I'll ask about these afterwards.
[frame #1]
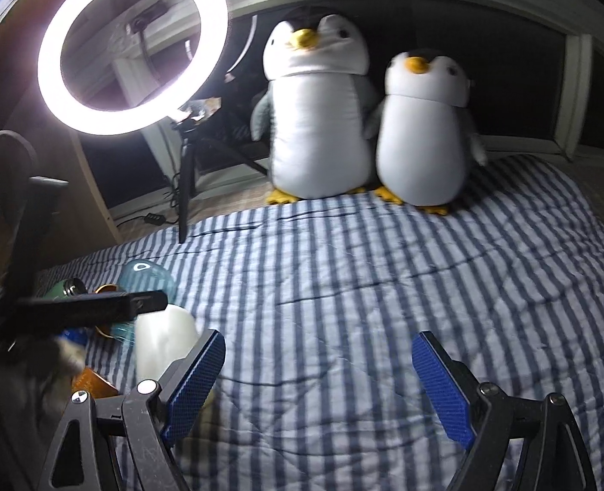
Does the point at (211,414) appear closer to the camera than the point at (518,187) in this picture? yes
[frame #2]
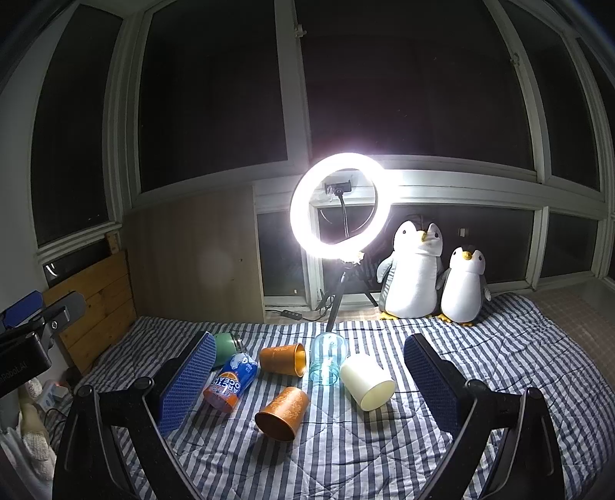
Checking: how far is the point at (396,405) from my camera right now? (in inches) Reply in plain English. Looks like 14.5 inches.
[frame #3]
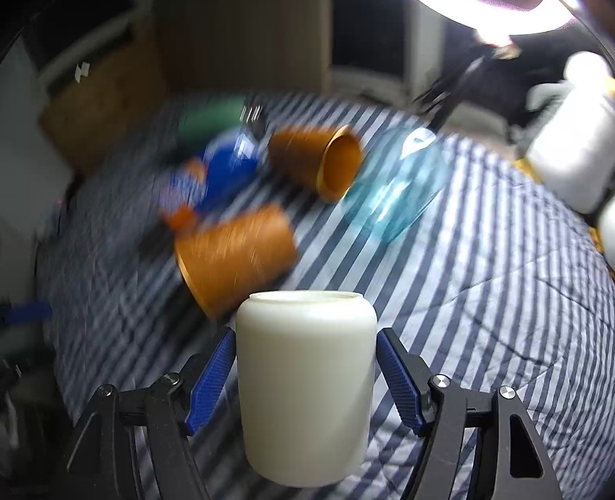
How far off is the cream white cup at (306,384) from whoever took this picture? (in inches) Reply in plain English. 3.4 inches from the camera.
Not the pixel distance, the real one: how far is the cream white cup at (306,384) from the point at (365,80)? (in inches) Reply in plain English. They're about 21.8 inches apart.
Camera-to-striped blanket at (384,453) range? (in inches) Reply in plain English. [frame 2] The depth is 10.9 inches.
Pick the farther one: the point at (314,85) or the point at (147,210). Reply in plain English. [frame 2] The point at (147,210) is farther.
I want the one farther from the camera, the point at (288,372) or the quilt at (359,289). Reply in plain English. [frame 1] The quilt at (359,289) is further.
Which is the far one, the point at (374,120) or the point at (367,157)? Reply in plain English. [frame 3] The more distant is the point at (374,120).
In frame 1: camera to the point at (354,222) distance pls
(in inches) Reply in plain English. About 13.7 inches.
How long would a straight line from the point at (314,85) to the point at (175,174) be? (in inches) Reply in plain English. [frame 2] Around 21.5 inches, point to point.
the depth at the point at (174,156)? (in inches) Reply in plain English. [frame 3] Maybe 14.6 inches.
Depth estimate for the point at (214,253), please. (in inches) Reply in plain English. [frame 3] Maybe 6.7 inches.
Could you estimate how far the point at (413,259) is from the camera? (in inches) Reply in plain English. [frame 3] 8.3 inches or so.
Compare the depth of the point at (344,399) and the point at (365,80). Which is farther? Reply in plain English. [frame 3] That would be the point at (365,80).
